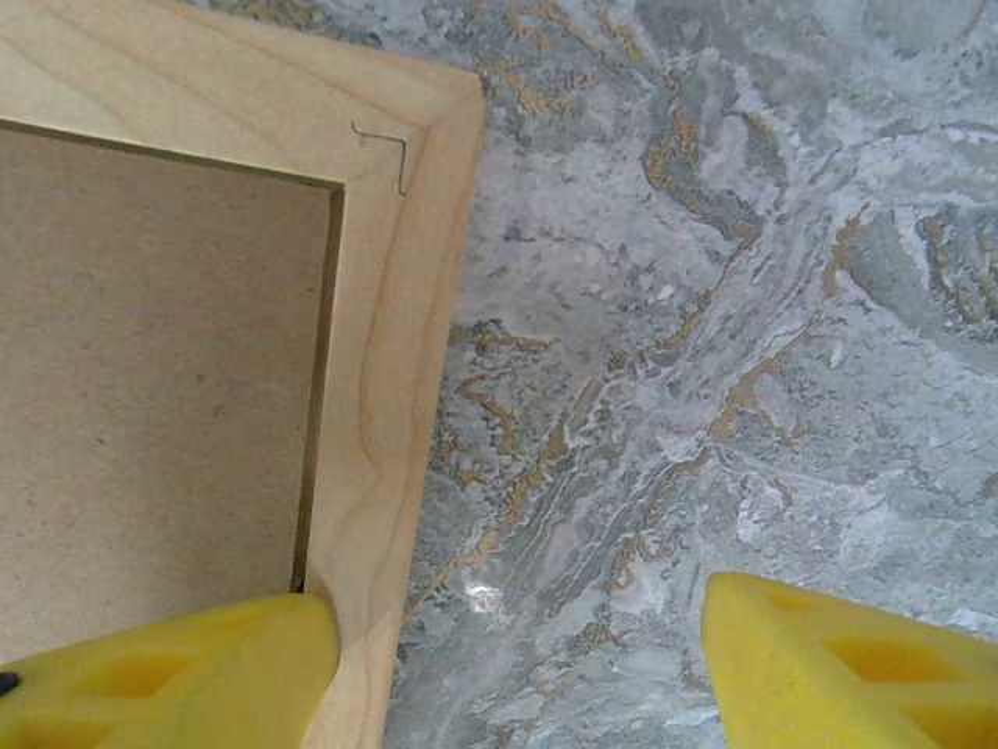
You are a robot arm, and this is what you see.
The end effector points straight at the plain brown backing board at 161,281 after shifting 4.3 cm left and 5.0 cm up.
